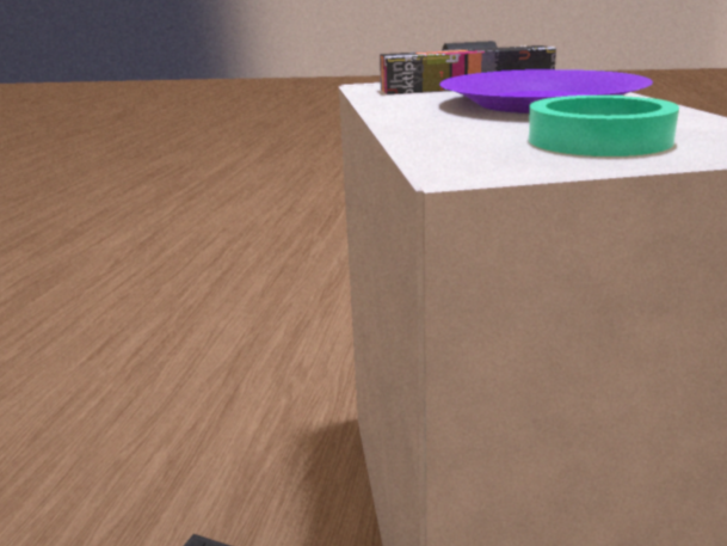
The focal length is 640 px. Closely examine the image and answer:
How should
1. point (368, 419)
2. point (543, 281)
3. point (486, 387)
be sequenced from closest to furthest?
point (543, 281)
point (486, 387)
point (368, 419)

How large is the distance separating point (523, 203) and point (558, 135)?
8.7 cm

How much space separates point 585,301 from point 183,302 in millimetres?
1127

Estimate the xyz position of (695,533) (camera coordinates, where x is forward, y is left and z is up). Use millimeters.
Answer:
(481, -252, -197)

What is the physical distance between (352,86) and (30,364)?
0.819 metres

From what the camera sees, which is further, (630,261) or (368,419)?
(368,419)

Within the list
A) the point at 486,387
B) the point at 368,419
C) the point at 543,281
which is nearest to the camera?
the point at 543,281

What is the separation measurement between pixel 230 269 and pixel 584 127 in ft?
4.047

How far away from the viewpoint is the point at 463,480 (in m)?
0.431

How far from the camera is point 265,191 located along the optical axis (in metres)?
2.153

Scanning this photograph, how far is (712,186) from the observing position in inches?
14.49

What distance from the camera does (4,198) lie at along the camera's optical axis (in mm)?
2211

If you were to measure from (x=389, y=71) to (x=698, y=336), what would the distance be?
1.376 feet

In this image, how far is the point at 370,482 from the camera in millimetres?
840

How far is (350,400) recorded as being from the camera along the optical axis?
3.353 feet

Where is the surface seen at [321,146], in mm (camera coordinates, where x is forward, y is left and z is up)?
(2770, 182, 551)

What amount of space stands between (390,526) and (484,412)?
28.8 cm

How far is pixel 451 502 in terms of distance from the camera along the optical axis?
437mm

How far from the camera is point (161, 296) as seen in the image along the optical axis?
1416 mm

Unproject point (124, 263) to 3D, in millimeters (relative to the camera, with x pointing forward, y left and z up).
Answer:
(1610, 602, 24)

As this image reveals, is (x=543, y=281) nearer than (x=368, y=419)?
Yes

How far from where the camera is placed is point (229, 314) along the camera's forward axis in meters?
1.321
